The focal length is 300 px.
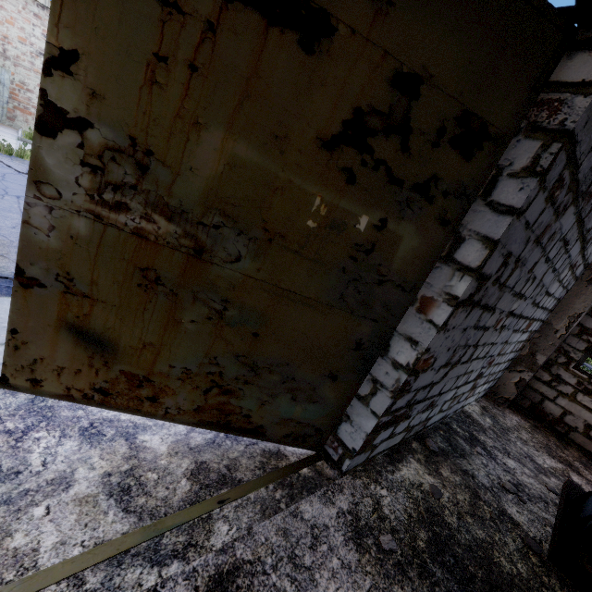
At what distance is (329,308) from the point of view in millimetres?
2418

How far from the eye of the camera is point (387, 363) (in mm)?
2623

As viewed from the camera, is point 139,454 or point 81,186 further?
point 139,454

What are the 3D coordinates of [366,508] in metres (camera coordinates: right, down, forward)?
(0.65, 1.96, 2.73)

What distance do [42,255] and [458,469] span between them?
491 cm

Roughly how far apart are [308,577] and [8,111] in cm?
1938

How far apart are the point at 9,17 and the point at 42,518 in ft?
61.0

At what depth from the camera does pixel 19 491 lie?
1883 mm

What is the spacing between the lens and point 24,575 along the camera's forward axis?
151 centimetres

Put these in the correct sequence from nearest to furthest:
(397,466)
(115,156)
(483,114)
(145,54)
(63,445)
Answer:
(145,54) < (115,156) < (483,114) < (63,445) < (397,466)

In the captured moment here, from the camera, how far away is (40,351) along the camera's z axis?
220 centimetres

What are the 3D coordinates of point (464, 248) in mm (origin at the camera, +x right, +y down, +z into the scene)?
(1288, -363, 2258)

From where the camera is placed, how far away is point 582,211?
3.15 meters

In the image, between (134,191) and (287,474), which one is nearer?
(134,191)

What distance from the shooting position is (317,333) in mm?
2494

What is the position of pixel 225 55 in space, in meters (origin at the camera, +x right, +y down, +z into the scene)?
(-0.40, -1.37, 1.69)

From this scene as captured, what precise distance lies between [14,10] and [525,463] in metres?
21.4

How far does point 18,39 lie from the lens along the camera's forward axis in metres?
12.1

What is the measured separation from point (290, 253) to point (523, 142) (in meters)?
1.79

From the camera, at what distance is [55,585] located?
1.51 m

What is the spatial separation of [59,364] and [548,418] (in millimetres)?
8807

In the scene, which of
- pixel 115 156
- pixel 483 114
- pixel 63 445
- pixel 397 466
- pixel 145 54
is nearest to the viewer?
pixel 145 54
